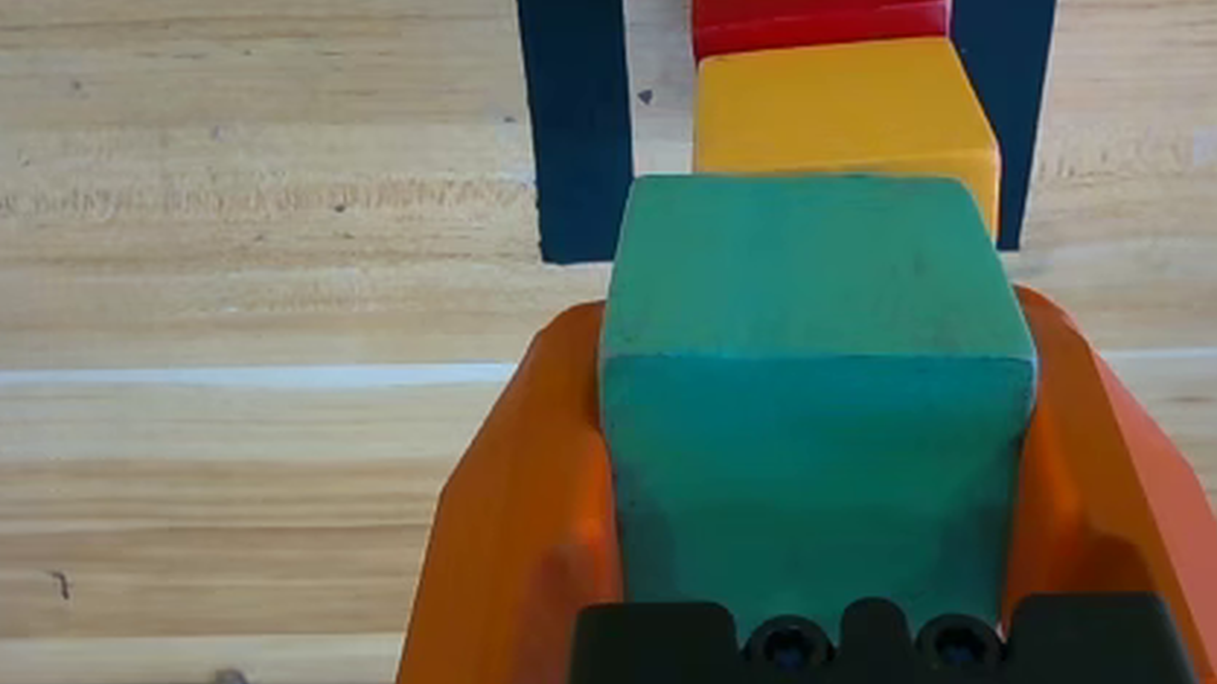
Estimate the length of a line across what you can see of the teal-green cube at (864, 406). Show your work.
Real size ≈ 4.2 cm
Endpoints: (601, 406), (1032, 406)
Size in pixels = 1032 − 601 = 431 px
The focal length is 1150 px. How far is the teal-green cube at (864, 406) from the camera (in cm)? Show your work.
Distance = focal length × real size ÷ size in pixels = 1150 × 4.2 ÷ 431 = 11.2 cm
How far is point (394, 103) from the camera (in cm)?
22.6
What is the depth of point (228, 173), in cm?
23.3
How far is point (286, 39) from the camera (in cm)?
21.8
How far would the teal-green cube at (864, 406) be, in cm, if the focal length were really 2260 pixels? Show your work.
Distance = focal length × real size ÷ size in pixels = 2260 × 4.2 ÷ 431 = 22.0 cm
